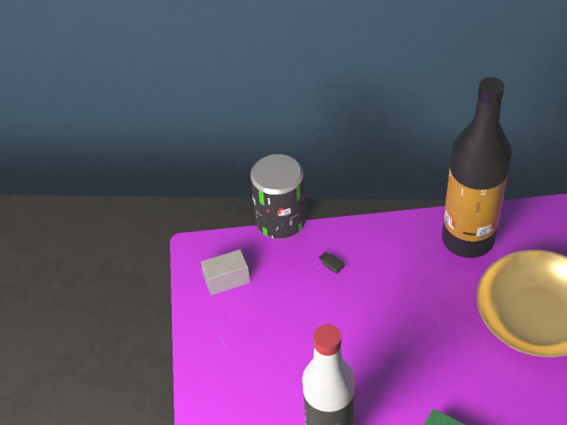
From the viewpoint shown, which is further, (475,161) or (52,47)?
(52,47)

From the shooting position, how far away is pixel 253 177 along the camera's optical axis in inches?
54.84

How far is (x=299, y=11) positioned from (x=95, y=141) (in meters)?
0.505

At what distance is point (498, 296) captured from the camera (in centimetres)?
136.9

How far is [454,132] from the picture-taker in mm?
1822

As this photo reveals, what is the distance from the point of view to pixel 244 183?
1967 millimetres

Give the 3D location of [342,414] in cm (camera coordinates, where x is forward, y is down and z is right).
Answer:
(117.1, 23.6, 6.9)

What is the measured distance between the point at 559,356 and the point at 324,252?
354 mm

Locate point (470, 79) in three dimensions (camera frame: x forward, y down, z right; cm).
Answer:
(171.8, -22.8, 32.0)

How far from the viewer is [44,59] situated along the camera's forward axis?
173.8 cm

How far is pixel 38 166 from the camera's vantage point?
196.1 cm

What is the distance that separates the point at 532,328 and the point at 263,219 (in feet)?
1.308

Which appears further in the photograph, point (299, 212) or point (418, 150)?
point (418, 150)

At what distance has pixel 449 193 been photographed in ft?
4.448

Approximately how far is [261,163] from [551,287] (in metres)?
0.435

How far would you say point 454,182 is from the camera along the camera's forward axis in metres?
1.328
